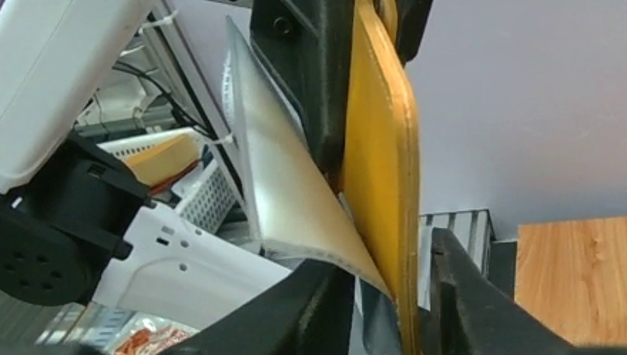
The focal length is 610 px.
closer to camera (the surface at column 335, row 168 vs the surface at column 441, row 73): surface at column 335, row 168
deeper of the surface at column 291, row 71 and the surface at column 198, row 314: surface at column 198, row 314
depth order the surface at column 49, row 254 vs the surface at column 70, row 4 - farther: surface at column 49, row 254
